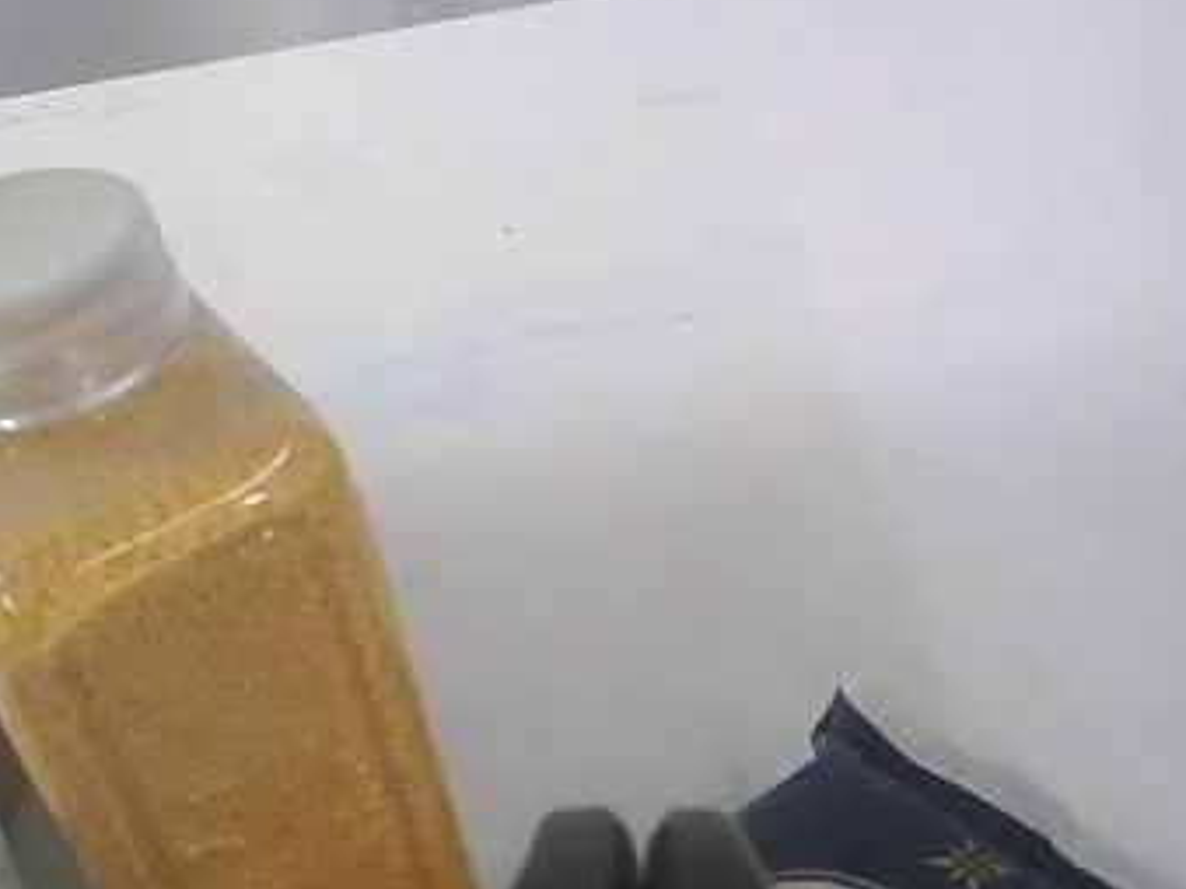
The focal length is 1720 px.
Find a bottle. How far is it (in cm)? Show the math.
Location: (173, 628)
Opposite edges: (5, 729), (371, 540)
Size in the image = sqrt((371 - 5)**2 + (729 - 540)**2) = 412 px
True size ~ 5.3 cm
Depth = focal length * true size / size in the image = 1720 * 5.3 / 412 = 22.1 cm
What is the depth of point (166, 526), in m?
0.220
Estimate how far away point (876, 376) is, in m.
0.443
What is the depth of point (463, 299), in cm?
50.9
